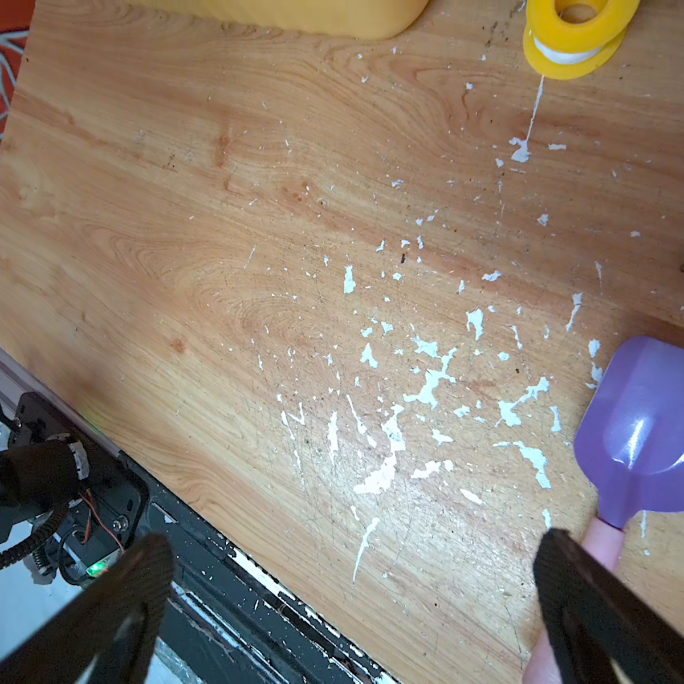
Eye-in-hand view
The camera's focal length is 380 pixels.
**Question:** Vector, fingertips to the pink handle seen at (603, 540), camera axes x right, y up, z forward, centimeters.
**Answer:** 14.1, -5.9, 12.3

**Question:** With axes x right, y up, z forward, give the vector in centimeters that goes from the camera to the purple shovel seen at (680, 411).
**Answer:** 17.9, -4.0, 21.0

